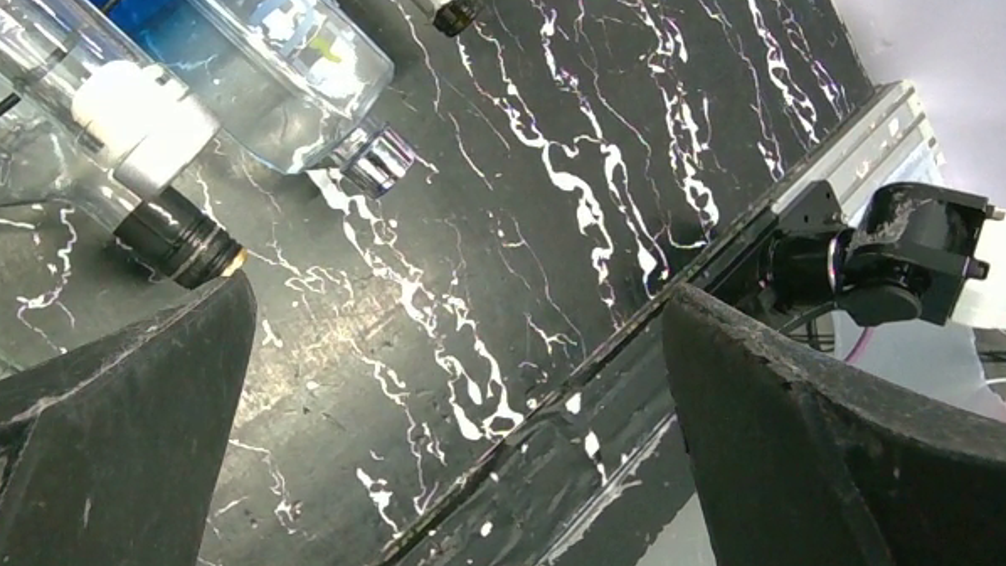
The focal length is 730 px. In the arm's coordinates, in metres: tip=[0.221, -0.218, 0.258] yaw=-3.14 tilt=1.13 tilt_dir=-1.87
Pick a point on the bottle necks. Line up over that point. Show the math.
Bottle necks: at (165, 236)
Where the gripper would land: (188, 307)
Gap right in the picture ≈ -0.024 m
Gap up in the picture ≈ 0.026 m
Picture right, in the arm's axes = (cos(yaw), sin(yaw)) = (cos(-3.14), sin(-3.14)) = (-1.000, -0.002)
Picture up, in the arm's axes = (-sin(yaw), cos(yaw)) = (0.002, -1.000)
Move = gap right × picture right + gap up × picture up = -0.024 × (-1.000, -0.002) + 0.026 × (0.002, -1.000) = (0.024, -0.026) m
Target = tip + move = (0.221, -0.218) + (0.024, -0.026) = (0.245, -0.244) m
Length of the move = √(0.024² + (-0.026)²) = 0.035 m
Already lined up (within 0.02 m)? 0.035 ≥ 0.02, so no
